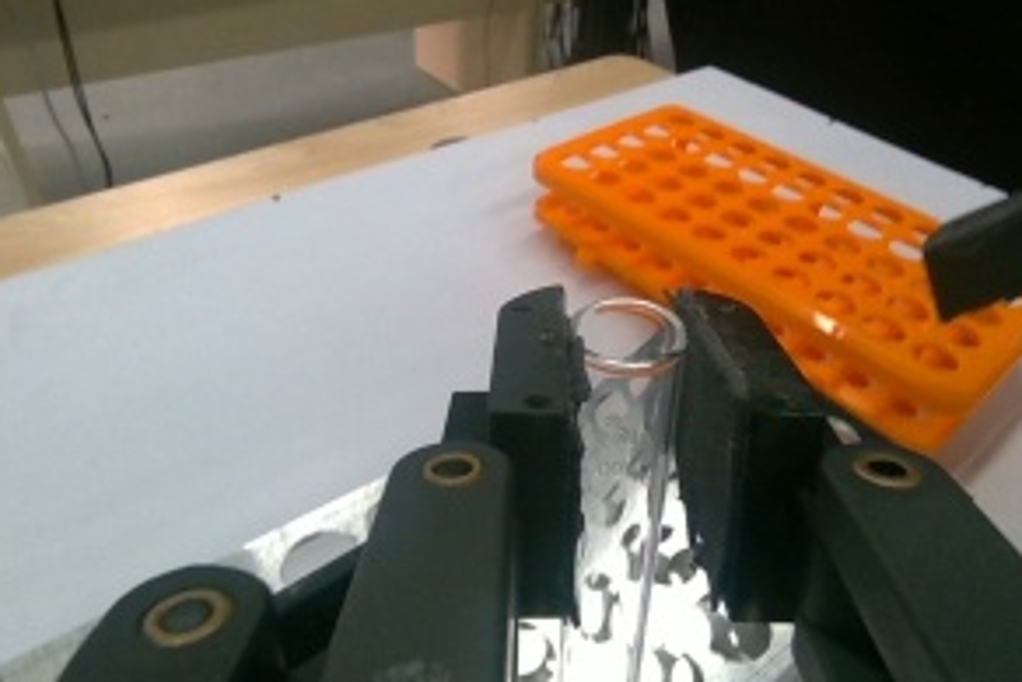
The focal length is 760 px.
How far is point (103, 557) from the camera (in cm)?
26.3
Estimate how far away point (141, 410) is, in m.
0.317
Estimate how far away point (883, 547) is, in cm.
6.2
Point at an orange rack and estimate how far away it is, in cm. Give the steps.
Position in the image: (684, 208)
Opposite edges: (559, 147), (1004, 375)
Size in pixels = √((1004 - 559)² + (375 - 147)²) = 500 px
True size ≈ 24.0 cm
Distance from the camera = focal length · true size / size in pixels = 760 · 24.0 / 500 = 36.5 cm
